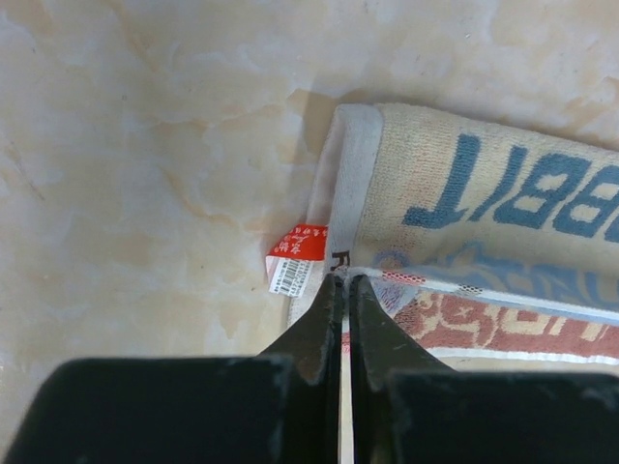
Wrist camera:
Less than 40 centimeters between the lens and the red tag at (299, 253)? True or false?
True

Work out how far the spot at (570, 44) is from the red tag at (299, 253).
Approximately 15.2 centimeters

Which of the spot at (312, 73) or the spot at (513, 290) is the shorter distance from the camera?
The spot at (312, 73)

